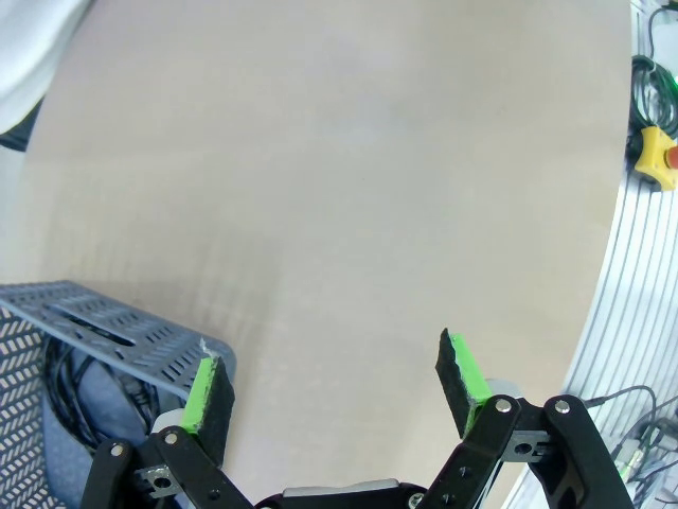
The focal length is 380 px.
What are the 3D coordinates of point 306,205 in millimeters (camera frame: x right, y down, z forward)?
(-27, -44, 309)

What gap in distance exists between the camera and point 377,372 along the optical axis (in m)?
0.320

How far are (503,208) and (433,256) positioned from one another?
78 mm

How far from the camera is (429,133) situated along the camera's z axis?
1.016ft

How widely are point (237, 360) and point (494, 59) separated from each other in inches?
14.14

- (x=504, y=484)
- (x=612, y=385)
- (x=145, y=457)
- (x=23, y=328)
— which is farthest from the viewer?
(x=612, y=385)

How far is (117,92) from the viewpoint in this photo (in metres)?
0.295

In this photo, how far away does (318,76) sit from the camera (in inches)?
11.92

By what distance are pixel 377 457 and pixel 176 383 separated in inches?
8.48

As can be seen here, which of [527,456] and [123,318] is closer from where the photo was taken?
[527,456]

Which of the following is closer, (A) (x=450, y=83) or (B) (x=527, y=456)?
(B) (x=527, y=456)

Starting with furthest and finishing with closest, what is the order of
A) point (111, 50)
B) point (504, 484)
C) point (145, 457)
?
point (504, 484)
point (111, 50)
point (145, 457)

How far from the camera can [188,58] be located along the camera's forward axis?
296mm

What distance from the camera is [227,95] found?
30.1 cm

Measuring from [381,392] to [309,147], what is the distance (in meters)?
0.217

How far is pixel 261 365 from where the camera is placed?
315mm

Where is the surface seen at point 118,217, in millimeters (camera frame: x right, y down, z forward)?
(-198, -38, 303)

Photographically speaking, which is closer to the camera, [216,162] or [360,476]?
[216,162]

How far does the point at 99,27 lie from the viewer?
288 millimetres

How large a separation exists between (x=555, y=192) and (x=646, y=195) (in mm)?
329

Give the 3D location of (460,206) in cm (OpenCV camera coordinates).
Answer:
(10.2, -4.6, 31.4)

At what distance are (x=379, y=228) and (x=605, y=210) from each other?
23.6 centimetres

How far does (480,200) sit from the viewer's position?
12.39 inches
